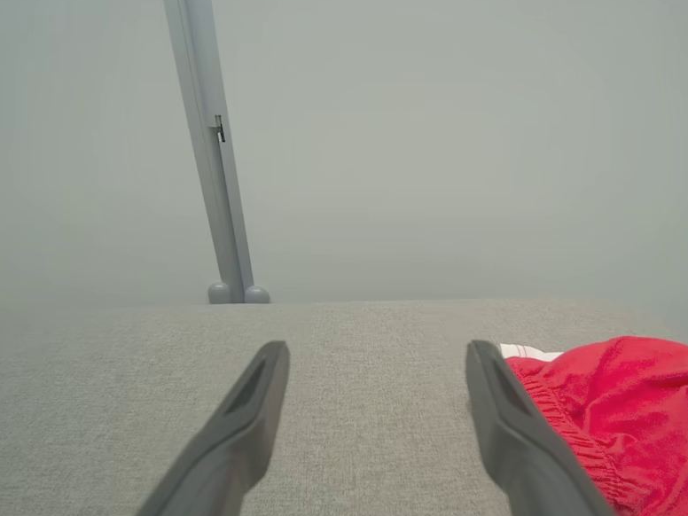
Now find how far the surface at (121, 188) is from the surface at (196, 257). [cm] No need to be exact. Reply in plain English.

About 15 centimeters apart.

Now find how far the surface at (590, 58) is from the surface at (284, 35). [cm] No need to be exact. Reply in plain English.

About 40 centimeters apart.

Now find how far the surface at (301, 105) is from the surface at (145, 273). [cm] No need to be exact. Reply in plain English.

About 38 centimeters apart.

What is the depth value of the surface at (301, 105)? [cm] No need to be exact. Reply in plain English.

Roughly 63 centimeters.

In this picture, how far from the camera is the surface at (121, 188)? [cm] No need to be exact. Reply in plain English.

It's 70 centimeters away.

